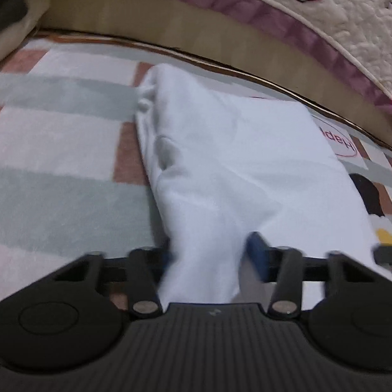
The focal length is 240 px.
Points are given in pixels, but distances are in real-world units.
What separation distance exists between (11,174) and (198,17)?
331 mm

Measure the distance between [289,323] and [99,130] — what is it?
20.6cm

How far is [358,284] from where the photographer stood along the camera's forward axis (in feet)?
0.19

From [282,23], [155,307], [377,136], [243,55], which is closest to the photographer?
[155,307]

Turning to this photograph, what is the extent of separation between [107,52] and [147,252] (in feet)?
0.98

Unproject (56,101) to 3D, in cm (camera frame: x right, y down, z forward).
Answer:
(-14.4, -9.3, 19.8)

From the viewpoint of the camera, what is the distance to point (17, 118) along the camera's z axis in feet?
0.56

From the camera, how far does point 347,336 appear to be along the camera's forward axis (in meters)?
0.04

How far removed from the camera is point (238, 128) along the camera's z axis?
201 millimetres

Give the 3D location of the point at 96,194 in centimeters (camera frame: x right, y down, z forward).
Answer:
(-7.4, 0.0, 16.7)

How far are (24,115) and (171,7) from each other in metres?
0.26

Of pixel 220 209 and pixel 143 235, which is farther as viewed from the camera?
pixel 143 235

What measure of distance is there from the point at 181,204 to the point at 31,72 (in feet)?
0.83

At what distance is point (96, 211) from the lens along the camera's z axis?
6.30 inches

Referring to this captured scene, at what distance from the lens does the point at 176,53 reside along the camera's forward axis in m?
0.33

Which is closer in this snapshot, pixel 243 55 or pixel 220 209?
pixel 220 209

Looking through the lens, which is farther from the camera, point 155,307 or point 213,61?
point 213,61

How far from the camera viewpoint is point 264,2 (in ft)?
0.86

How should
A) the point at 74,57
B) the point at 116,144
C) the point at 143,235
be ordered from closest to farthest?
the point at 143,235
the point at 116,144
the point at 74,57

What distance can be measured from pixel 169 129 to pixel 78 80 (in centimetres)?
15.7

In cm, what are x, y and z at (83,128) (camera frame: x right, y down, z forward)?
(-10.3, -5.9, 19.3)

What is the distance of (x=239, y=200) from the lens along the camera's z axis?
15.6 centimetres

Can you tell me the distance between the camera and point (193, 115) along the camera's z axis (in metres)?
0.17
